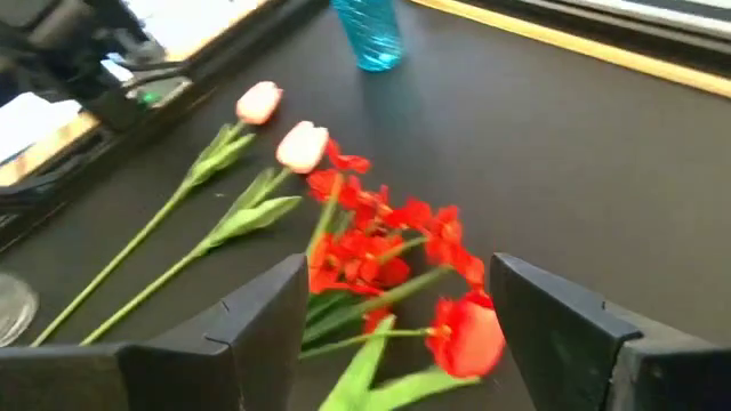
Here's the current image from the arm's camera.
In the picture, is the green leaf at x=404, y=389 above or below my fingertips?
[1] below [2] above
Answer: 1
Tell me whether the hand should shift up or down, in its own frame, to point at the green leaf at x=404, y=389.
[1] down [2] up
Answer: 1
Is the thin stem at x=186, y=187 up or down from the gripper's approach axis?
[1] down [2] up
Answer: 1
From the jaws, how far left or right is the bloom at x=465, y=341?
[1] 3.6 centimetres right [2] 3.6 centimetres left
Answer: 1
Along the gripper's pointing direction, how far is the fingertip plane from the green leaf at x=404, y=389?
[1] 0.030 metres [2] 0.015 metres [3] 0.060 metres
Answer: 3
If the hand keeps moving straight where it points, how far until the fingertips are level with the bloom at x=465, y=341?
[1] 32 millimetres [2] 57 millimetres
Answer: 2
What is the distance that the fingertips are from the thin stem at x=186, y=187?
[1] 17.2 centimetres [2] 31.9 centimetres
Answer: 2
